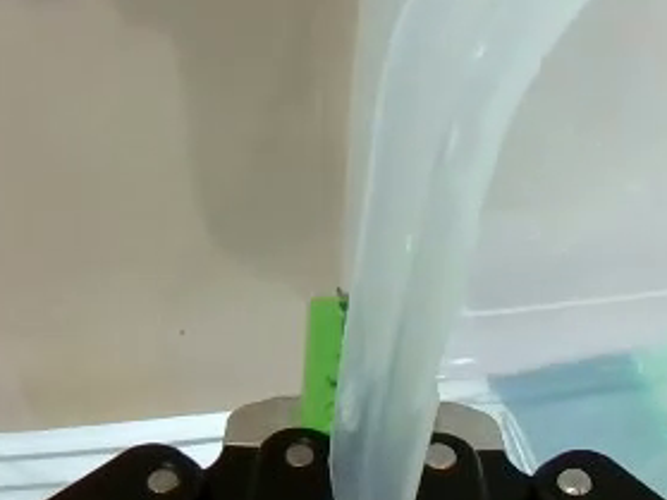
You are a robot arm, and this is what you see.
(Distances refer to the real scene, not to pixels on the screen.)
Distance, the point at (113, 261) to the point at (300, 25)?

About 2.9 inches.

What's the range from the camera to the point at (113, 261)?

8.1 inches, roughly.

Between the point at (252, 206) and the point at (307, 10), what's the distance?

Just about 2.1 inches.

